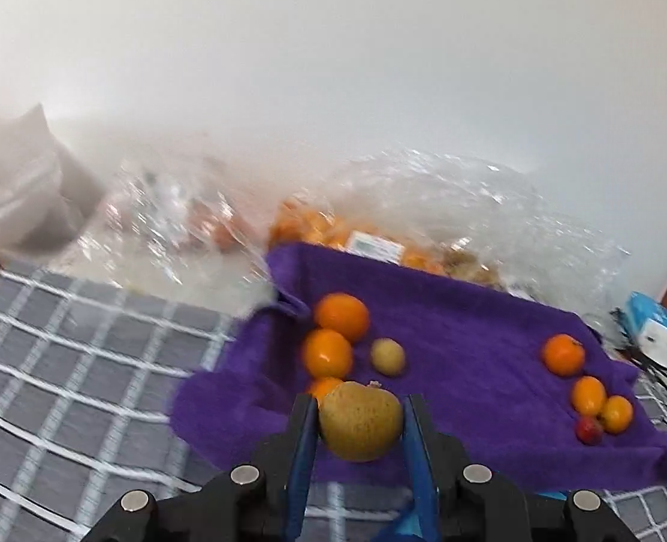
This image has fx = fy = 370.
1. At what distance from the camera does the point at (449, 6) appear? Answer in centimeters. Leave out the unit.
37.0
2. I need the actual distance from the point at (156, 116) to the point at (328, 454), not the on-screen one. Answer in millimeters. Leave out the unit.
480
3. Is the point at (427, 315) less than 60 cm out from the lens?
Yes
